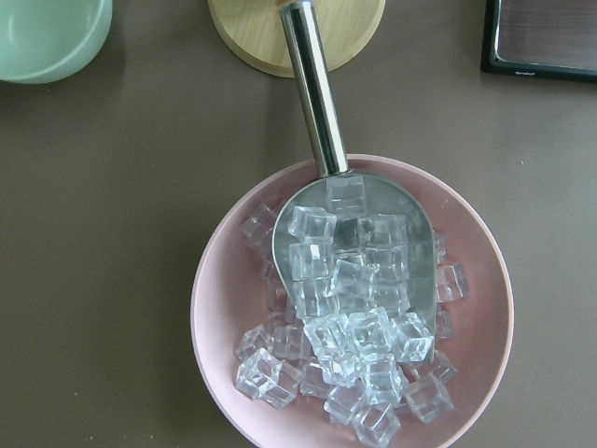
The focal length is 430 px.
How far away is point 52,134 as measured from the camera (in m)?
0.371

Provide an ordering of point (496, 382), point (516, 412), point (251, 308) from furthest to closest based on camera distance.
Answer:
point (516, 412) → point (251, 308) → point (496, 382)

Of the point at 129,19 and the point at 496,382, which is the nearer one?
the point at 496,382

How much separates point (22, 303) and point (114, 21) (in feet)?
0.842

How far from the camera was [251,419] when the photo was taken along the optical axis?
0.917 ft

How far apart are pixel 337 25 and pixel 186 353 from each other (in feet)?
0.995

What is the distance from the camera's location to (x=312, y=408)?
0.319m

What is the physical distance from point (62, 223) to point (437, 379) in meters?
0.325

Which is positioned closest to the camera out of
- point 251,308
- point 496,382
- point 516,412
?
point 496,382

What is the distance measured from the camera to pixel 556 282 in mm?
363

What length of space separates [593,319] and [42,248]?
47.3 cm

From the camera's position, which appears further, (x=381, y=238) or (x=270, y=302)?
(x=270, y=302)

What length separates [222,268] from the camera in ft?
0.966

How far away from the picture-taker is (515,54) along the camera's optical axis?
35.9 centimetres

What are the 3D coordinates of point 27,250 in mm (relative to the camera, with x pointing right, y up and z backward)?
(-233, -24, -369)

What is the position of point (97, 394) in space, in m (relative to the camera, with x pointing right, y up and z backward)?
(-0.171, -0.146, -0.365)

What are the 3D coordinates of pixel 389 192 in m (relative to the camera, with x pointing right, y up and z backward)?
(0.056, 0.018, -0.268)

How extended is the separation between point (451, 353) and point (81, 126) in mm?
353

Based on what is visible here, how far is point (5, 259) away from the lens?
0.369 meters

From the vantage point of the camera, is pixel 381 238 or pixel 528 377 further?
pixel 528 377

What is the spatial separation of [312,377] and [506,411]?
0.181 metres

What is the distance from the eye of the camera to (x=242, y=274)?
12.84 inches

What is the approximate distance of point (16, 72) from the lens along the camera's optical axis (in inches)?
13.84
